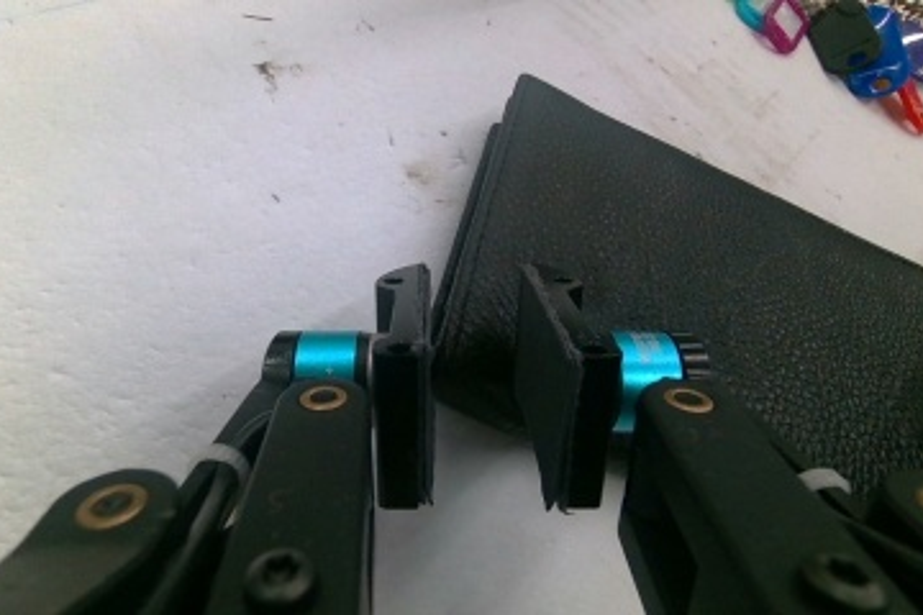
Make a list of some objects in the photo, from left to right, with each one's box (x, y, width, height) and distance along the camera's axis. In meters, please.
colorful key tag: [808, 0, 74, 74], 0.255 m
colorful key tag: [846, 5, 64, 92], 0.246 m

